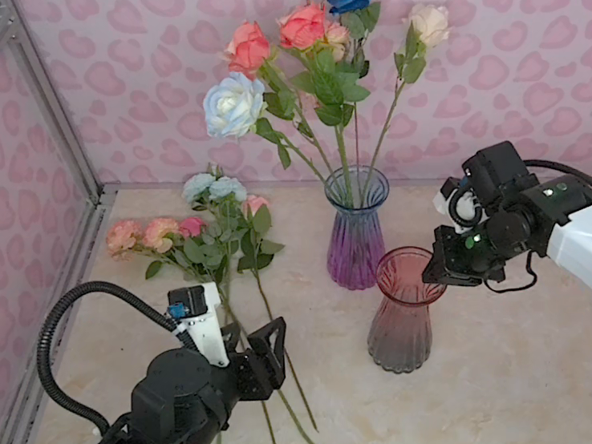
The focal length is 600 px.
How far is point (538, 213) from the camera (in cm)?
61.2
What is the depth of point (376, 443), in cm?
89.3
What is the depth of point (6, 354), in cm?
99.4
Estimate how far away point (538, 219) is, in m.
0.615
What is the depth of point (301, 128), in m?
0.849
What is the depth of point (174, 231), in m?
1.107
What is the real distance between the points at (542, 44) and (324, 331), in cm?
61.8
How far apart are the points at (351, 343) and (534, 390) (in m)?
0.302
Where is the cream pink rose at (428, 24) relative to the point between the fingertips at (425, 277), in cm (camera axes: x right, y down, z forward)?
0.7, -36.5, 1.7
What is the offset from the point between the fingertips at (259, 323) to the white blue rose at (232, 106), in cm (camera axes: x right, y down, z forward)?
-2.6, -26.1, -3.9
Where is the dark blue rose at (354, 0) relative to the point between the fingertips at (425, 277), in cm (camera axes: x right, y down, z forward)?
-10.1, -40.1, 1.9
